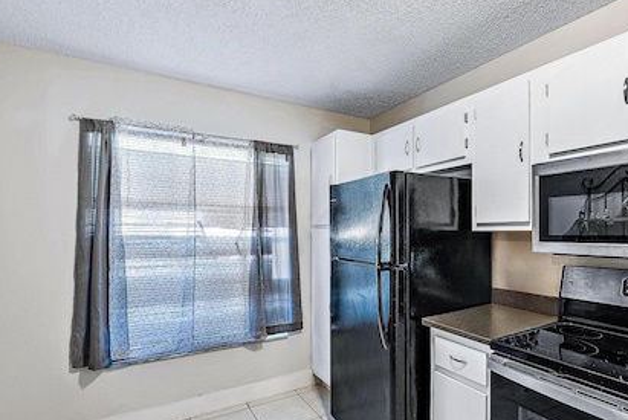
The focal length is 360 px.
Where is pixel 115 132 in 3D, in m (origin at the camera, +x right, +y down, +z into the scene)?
(-1.28, -0.49, 2.53)

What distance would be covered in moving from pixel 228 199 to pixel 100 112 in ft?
3.21

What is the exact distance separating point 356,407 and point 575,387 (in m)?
1.35

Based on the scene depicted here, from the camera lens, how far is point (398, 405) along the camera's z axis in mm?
1812

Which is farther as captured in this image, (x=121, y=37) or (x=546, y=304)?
(x=121, y=37)

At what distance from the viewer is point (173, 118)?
2.76 m

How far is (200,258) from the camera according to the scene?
2717 millimetres

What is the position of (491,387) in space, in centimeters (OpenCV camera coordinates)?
(75, 75, 141)

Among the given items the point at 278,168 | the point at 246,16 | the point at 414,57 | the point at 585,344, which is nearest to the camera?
the point at 585,344

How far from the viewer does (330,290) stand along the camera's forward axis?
2.50m

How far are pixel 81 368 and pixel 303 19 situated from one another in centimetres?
254

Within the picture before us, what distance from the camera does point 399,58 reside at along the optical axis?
7.78 feet

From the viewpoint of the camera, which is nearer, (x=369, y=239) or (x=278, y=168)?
(x=369, y=239)

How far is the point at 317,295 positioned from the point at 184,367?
3.70 feet

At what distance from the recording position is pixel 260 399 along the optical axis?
9.46ft

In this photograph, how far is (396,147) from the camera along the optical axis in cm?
265

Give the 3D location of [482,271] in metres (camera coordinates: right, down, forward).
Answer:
(1.05, 0.39, 2.13)

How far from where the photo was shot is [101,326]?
2.38 metres

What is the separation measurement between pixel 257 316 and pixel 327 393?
912mm

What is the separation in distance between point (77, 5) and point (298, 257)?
6.78ft

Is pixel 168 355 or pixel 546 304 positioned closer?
pixel 546 304

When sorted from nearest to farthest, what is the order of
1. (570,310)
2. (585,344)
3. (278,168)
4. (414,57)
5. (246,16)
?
(585,344), (570,310), (246,16), (414,57), (278,168)

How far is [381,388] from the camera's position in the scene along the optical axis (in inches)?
75.0
